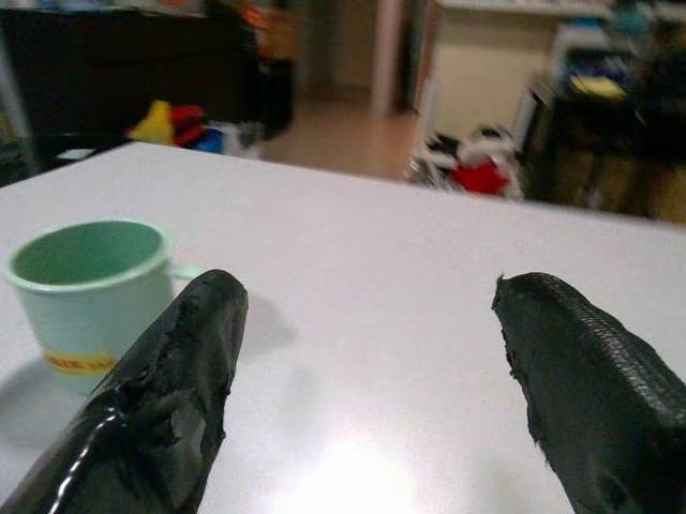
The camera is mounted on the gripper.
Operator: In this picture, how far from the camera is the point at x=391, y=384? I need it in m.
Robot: 0.291 metres
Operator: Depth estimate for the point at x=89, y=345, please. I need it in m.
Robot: 0.237 metres
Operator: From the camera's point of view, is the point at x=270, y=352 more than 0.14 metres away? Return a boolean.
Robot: True
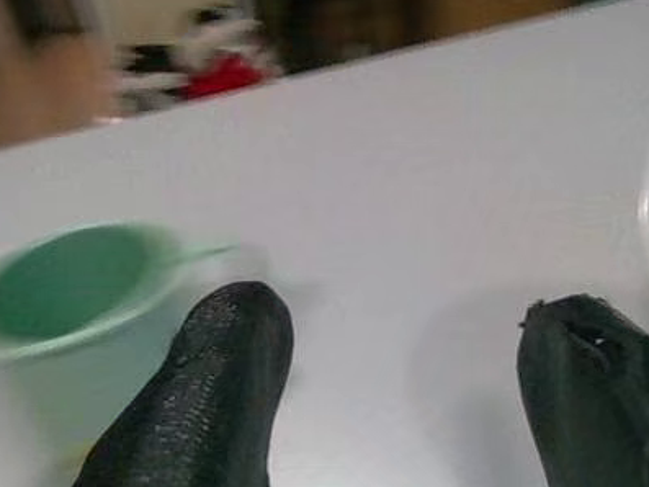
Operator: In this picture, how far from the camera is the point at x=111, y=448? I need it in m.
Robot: 0.063 metres
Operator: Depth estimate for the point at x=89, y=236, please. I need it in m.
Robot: 0.262 metres
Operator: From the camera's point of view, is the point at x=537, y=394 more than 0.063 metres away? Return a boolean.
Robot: True
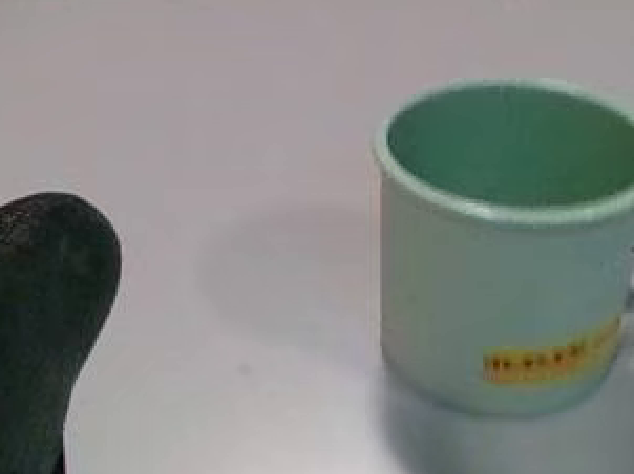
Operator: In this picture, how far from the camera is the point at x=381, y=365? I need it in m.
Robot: 0.302 metres
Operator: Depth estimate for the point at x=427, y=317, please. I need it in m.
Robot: 0.270 metres
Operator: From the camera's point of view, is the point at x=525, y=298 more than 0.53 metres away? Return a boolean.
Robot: False
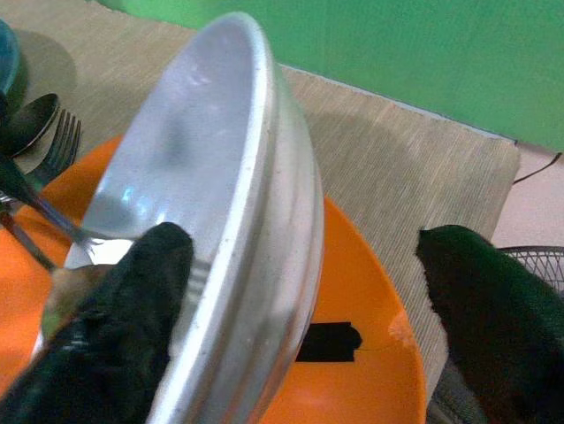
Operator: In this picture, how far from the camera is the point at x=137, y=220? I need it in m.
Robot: 0.181 metres
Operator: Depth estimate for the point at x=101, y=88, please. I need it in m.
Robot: 0.288 metres
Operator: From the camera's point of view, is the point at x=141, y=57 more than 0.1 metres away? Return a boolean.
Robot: True
